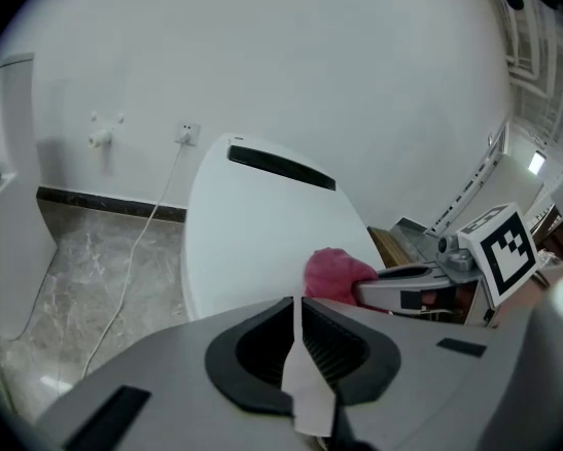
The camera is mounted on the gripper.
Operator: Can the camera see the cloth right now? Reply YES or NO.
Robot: YES
